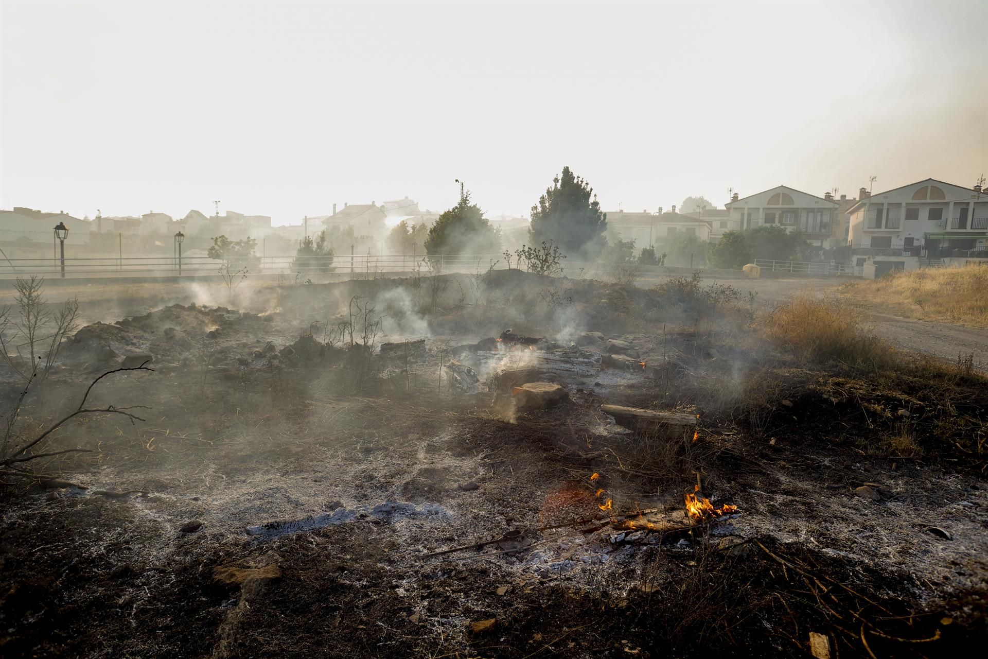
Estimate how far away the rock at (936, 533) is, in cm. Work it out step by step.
Edges: (925, 526), (952, 539)
True size ≈ 23.5 cm
Size in the image = √((952 − 925)² + (539 − 526)²) = 30 px
Focal length ≈ 540 px
Distance from the camera = focal length × true size / size in the image = 540 × 23.5 / 30 = 423.0 cm
